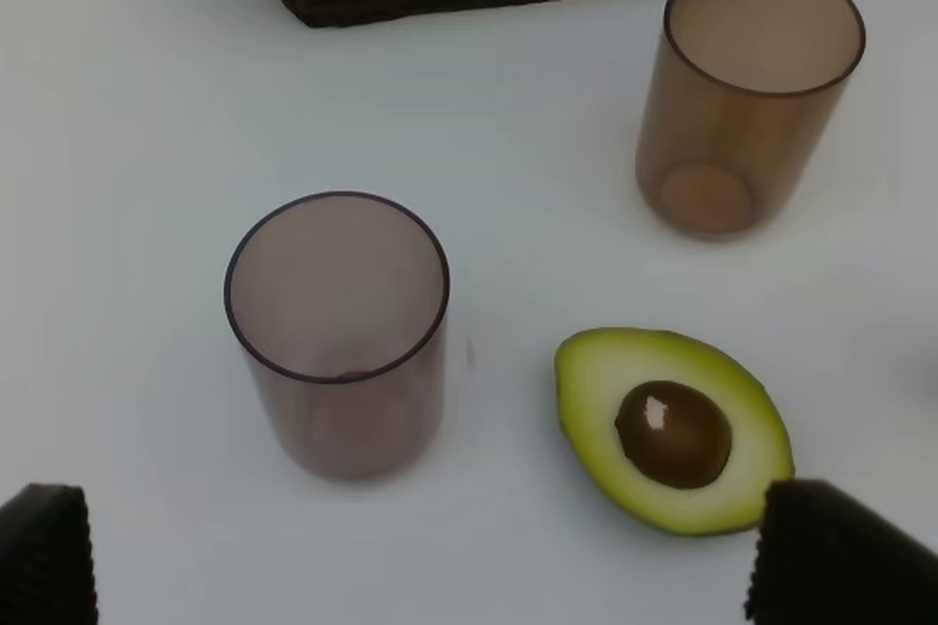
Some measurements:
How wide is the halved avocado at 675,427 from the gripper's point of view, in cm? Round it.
7 cm
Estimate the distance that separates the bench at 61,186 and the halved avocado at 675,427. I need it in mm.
290 mm
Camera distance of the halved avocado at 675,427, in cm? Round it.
36 cm
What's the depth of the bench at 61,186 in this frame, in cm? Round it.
48 cm
